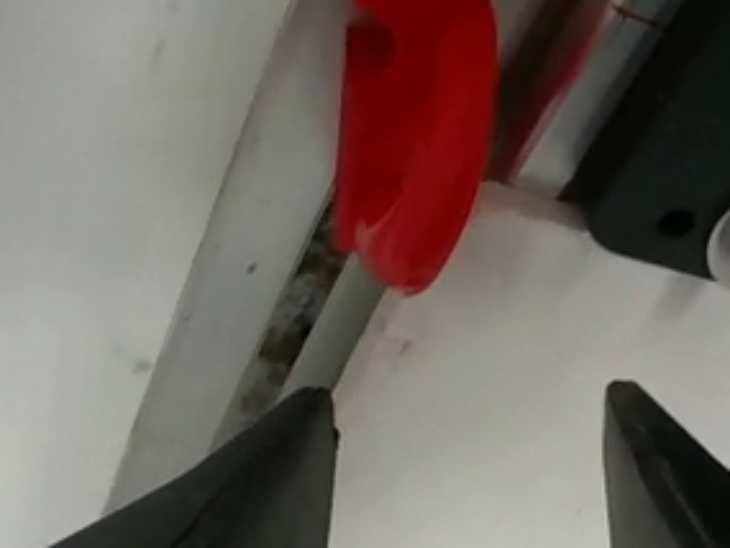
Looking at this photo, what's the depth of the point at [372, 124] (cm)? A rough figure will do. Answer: 15
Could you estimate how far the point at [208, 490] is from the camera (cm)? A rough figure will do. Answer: 10
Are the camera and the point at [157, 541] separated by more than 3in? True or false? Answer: True.
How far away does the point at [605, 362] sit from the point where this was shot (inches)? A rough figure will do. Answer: 7
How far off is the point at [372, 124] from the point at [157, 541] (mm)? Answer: 76
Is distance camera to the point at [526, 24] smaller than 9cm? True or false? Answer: False.
